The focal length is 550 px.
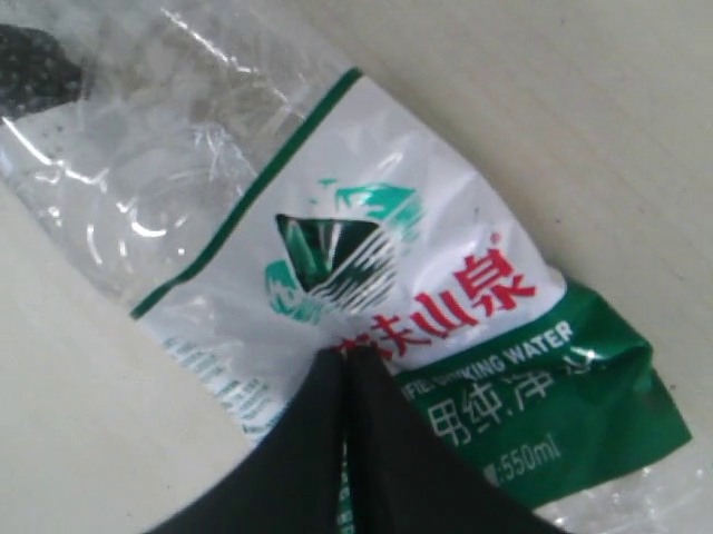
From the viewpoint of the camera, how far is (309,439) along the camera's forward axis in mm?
80

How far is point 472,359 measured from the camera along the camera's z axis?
0.334ft

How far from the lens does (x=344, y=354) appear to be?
4.39 inches

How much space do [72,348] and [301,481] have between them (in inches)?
4.06

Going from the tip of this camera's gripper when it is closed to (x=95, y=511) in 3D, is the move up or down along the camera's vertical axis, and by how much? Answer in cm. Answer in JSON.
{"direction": "down", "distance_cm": 4.5}

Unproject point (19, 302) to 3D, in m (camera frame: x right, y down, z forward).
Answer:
(-0.088, 0.015, 0.146)

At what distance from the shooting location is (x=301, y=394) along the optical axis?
9.5 centimetres

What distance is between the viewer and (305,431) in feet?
0.272

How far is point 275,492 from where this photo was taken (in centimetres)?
6.7

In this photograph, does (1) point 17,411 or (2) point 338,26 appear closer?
(2) point 338,26

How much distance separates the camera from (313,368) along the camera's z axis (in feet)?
0.346

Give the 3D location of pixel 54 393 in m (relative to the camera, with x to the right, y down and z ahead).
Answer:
(-0.082, 0.041, 0.152)

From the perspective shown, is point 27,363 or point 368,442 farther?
point 27,363

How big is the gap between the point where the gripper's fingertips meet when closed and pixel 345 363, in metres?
0.014

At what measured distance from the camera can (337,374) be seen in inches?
4.03

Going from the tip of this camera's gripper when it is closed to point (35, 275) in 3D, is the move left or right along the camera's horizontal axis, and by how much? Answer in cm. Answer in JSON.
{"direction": "left", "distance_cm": 8.2}

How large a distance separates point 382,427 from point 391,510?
0.022m

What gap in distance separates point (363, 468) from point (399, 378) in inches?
0.97

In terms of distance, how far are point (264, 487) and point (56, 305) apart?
103mm

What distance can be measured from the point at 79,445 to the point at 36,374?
2.3 centimetres

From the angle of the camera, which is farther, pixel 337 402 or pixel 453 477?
pixel 337 402

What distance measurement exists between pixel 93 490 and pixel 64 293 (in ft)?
0.195

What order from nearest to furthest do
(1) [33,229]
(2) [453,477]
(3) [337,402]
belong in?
(2) [453,477]
(3) [337,402]
(1) [33,229]

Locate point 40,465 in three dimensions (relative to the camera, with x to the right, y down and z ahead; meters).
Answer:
(-0.091, 0.064, 0.161)

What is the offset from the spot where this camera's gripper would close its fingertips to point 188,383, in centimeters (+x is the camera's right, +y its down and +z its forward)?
(-4.2, 0.4, 2.1)

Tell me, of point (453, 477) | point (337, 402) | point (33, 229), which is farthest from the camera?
point (33, 229)

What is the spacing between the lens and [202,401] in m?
0.141
